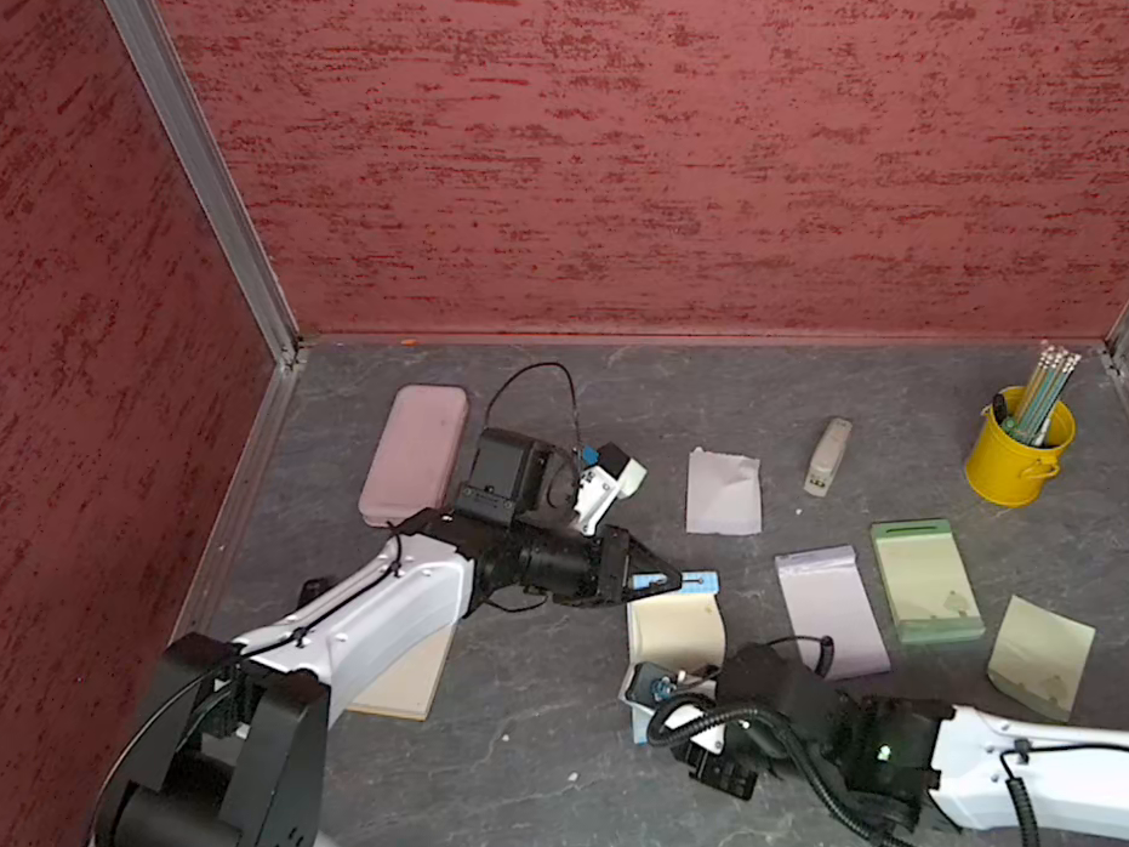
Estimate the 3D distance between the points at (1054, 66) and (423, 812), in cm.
100.4
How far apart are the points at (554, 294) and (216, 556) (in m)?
0.539
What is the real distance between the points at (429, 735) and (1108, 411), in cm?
94.7
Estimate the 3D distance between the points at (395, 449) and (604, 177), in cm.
42.1
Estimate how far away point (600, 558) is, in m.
0.757
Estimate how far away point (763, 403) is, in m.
1.165
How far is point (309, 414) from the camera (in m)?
1.156
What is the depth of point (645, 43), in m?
0.922
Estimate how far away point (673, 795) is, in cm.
85.0
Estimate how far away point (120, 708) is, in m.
0.915
